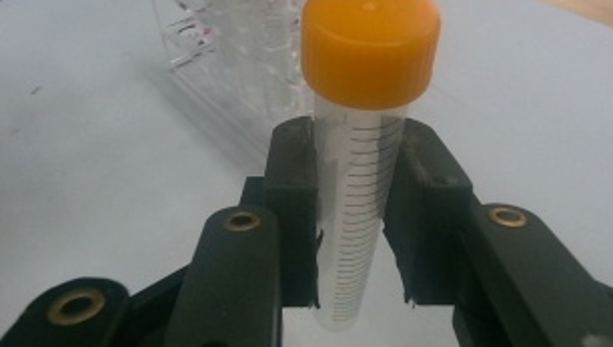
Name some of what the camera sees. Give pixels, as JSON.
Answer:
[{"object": "clear plastic tube", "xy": [355, 209]}]

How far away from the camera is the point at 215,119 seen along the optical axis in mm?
282

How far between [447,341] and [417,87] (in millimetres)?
159

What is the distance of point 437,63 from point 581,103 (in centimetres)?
9.9

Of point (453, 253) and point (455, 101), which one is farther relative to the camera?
point (455, 101)

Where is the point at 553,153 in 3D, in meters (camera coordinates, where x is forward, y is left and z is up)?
(0.255, -0.148, 0.012)

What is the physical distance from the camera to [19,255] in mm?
221

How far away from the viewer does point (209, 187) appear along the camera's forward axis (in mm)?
245

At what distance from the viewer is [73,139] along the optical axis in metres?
0.27

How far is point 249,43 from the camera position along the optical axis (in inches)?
8.64

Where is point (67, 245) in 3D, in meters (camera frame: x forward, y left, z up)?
(0.224, 0.121, -0.036)

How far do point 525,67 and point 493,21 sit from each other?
0.06m

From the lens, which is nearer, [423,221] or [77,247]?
[423,221]

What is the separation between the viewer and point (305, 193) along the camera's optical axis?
71mm

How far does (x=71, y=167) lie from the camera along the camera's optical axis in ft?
0.85

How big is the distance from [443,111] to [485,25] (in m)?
0.12

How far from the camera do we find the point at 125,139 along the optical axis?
272 mm

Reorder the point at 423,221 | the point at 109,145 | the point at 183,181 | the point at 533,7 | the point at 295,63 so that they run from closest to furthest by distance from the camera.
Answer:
the point at 423,221, the point at 295,63, the point at 183,181, the point at 109,145, the point at 533,7
